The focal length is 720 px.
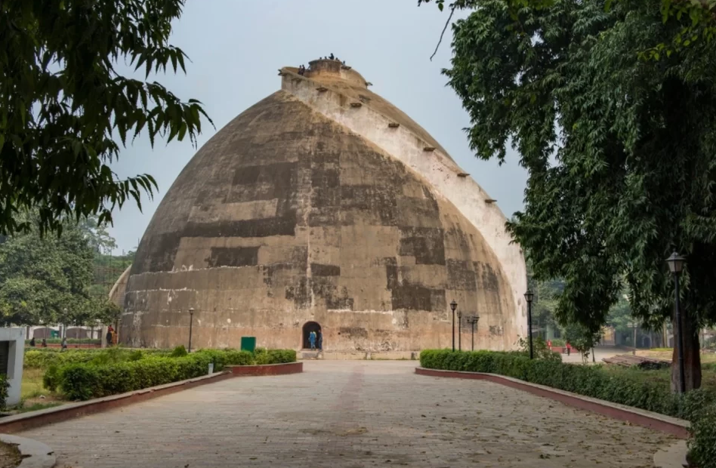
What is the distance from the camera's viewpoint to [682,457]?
7167mm

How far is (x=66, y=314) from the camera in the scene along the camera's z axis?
43.6 metres

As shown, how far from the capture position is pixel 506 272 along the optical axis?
39.2 meters

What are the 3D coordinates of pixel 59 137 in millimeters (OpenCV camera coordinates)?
(-1709, -556, 4117)

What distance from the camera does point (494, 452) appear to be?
8124 millimetres

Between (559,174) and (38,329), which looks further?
(38,329)

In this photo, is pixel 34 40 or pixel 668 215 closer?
pixel 34 40

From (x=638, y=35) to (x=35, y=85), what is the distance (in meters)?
10.6

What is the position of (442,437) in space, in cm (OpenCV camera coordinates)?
(110, 263, 926)

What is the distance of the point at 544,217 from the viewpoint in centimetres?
1514

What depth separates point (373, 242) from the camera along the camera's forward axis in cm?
3509

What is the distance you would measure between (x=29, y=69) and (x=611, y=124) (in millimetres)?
12055

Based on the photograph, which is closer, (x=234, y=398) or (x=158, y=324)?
(x=234, y=398)

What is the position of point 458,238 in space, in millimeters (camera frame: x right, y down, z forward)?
(5154, 213, 36856)

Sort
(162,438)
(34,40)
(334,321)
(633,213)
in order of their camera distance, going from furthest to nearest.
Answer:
1. (334,321)
2. (633,213)
3. (162,438)
4. (34,40)

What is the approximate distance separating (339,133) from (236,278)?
9.81 meters

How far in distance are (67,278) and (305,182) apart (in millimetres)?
19937

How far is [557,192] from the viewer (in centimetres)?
1511

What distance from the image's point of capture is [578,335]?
29353 millimetres

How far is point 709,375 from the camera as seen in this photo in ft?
77.7

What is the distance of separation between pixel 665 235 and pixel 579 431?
5038mm

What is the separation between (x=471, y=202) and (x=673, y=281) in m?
25.5

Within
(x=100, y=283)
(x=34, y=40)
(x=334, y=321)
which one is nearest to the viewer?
(x=34, y=40)
